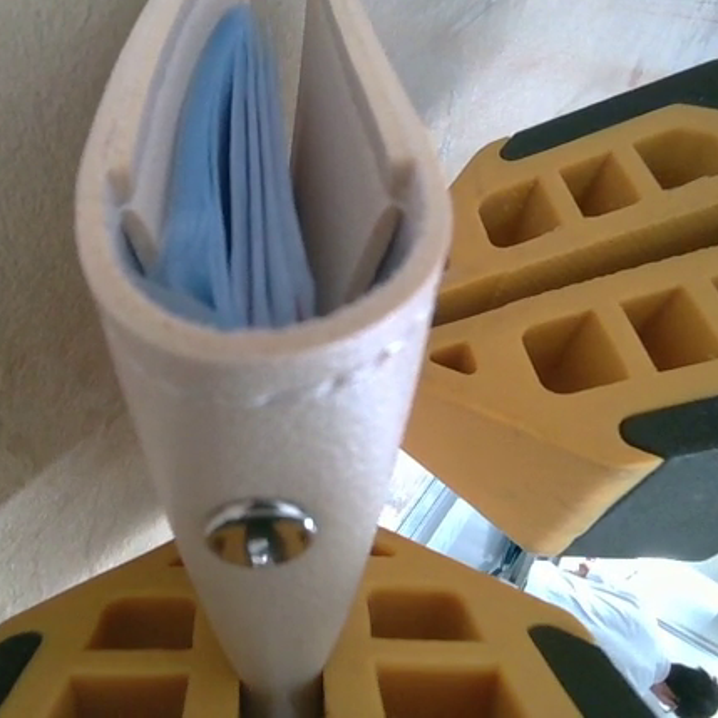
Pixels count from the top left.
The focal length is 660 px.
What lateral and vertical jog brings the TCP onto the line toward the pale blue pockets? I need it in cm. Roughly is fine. Left by 0 centimeters, up by 5 centimeters.
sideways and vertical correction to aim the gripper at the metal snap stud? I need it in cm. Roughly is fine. Left by 0 centimeters, up by 4 centimeters.
